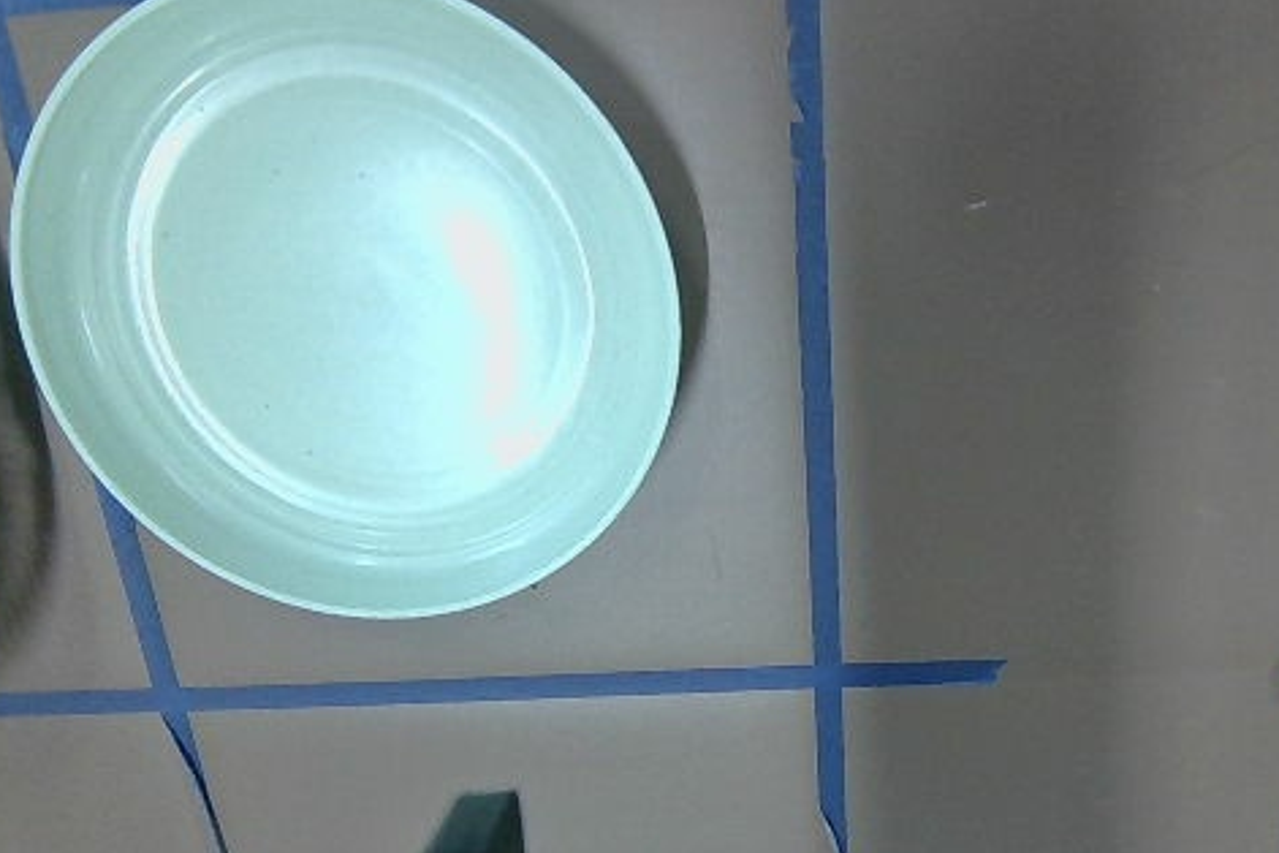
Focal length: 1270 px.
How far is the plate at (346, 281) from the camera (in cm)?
35.2
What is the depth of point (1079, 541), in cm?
42.9
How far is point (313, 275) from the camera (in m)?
0.388
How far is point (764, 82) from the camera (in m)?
0.372
